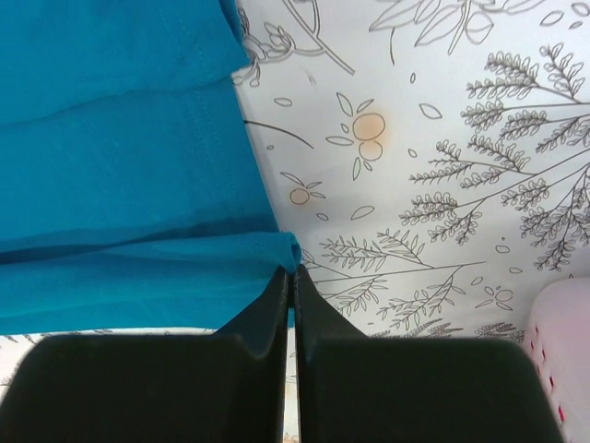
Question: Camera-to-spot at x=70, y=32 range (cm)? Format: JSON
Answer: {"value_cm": 13.0}

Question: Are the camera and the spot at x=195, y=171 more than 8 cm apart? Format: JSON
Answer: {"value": true}

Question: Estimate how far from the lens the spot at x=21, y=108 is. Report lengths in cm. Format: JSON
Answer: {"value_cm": 14.7}

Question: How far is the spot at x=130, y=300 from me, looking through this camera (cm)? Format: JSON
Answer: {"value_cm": 19.3}

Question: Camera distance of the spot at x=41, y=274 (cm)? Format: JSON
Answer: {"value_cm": 18.9}

